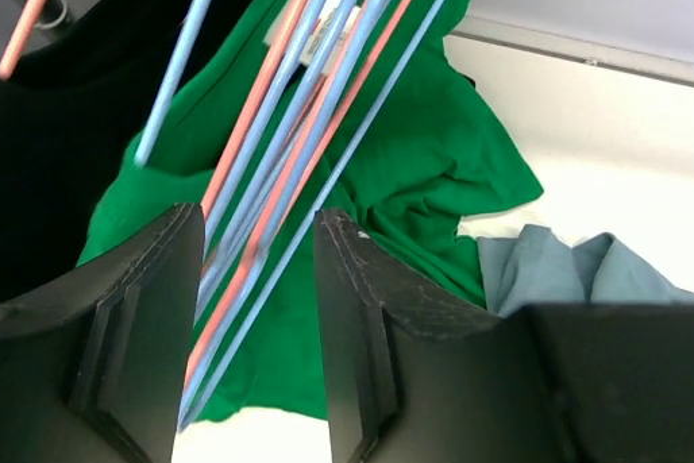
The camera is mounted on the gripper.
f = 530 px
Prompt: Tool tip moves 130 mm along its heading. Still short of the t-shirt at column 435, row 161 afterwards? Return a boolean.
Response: True

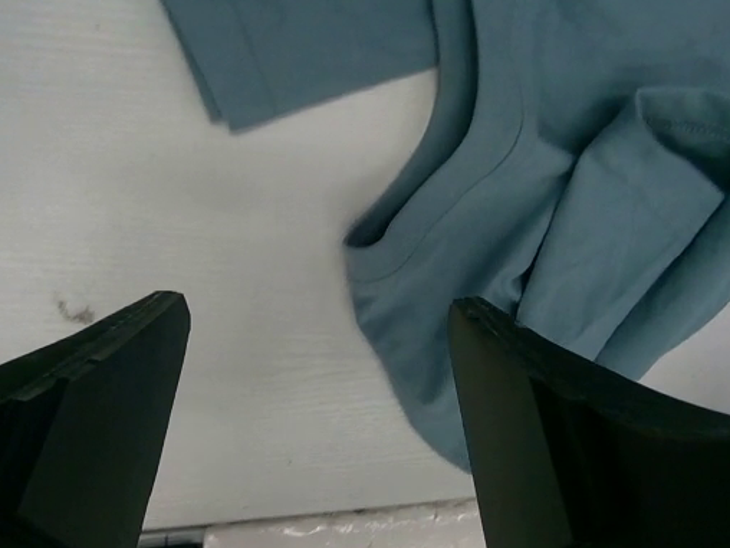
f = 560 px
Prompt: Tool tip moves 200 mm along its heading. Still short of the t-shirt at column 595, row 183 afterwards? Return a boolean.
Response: False

